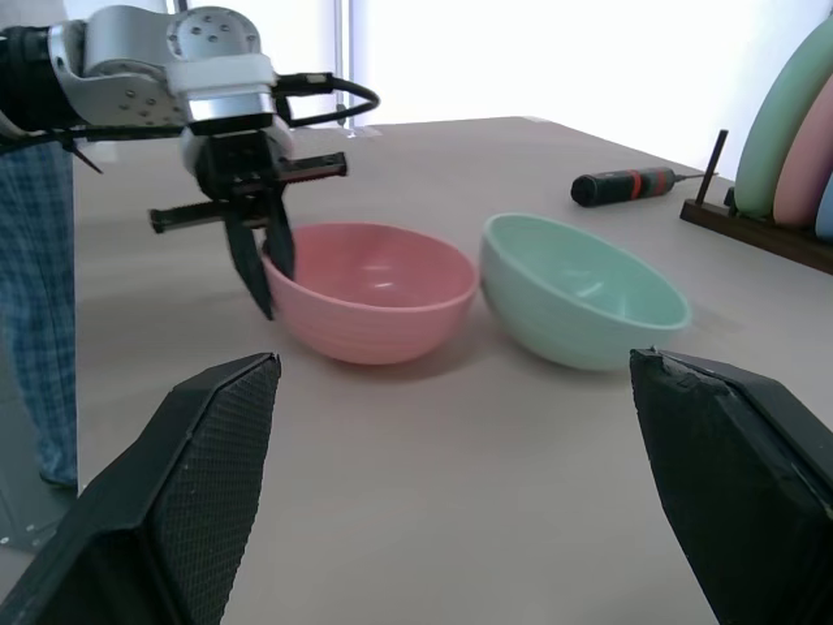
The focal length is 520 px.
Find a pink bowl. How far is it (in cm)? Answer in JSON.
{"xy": [380, 293], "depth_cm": 36.0}
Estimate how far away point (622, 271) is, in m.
0.366
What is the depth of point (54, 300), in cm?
82.8
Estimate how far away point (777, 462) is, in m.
0.061
